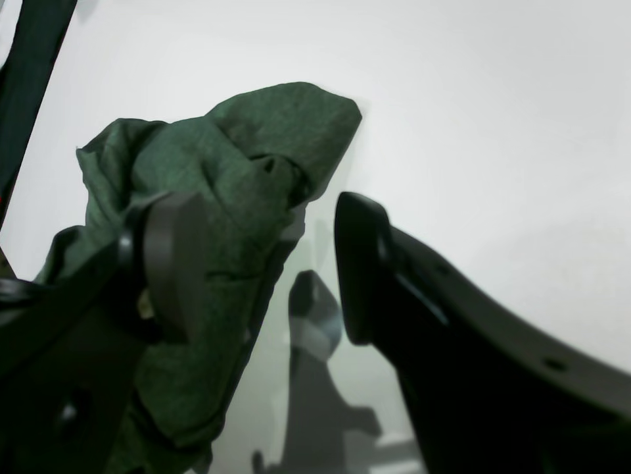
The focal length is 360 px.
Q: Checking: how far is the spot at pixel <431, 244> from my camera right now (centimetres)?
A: Its depth is about 16.2 centimetres.
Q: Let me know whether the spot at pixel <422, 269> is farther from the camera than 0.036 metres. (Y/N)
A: Y
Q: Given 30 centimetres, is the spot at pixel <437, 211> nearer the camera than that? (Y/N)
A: Y
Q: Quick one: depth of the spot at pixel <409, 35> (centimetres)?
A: 18.4 centimetres.
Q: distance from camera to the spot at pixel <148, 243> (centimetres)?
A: Looks like 7.8 centimetres.
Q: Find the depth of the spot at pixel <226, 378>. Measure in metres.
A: Close to 0.188 metres.
